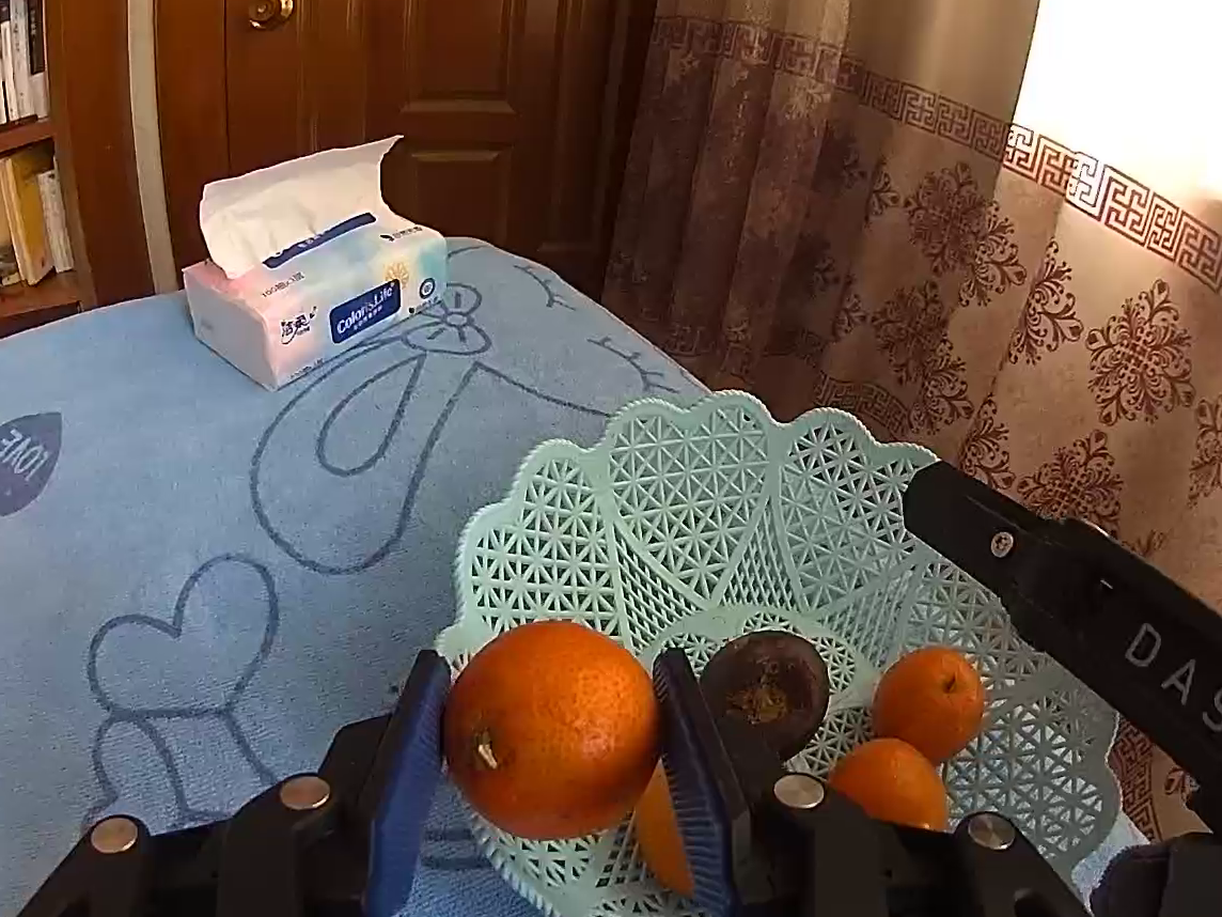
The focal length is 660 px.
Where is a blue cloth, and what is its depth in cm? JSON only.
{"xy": [192, 572], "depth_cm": 22.0}
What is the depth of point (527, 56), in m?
0.908
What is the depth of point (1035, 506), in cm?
53.0
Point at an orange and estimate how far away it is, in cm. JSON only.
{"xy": [548, 712], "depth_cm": 9.7}
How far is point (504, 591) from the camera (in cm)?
19.0
